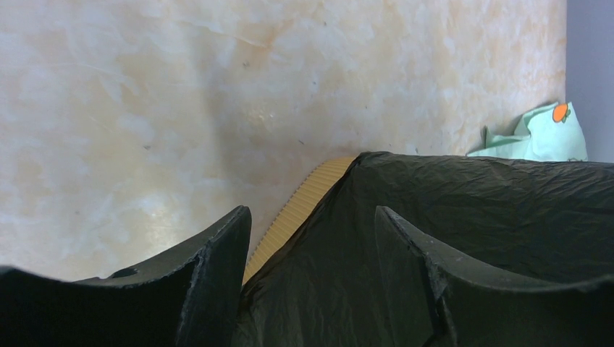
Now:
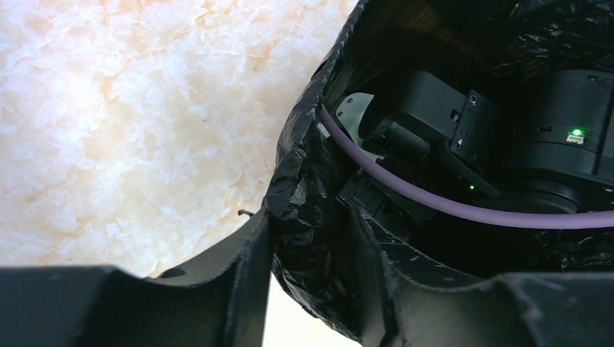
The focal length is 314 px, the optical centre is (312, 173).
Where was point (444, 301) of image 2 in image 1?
on the gripper
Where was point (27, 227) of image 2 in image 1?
out of view
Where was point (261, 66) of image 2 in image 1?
[257, 63]
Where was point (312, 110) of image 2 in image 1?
moved
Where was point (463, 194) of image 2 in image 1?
out of view
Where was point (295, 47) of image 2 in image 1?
[312, 40]
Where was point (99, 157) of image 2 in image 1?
out of view
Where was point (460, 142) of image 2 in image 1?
moved
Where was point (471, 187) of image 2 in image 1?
moved
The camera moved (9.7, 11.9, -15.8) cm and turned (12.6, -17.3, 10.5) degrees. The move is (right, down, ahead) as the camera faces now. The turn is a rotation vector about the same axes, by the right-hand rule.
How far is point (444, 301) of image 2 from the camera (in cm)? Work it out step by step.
Same point in image 1: it moves with the camera, so can't triangulate
Depth ≈ 4.5 cm
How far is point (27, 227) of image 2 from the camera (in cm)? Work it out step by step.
Same point in image 1: out of view, so can't triangulate
Depth ≈ 35.2 cm
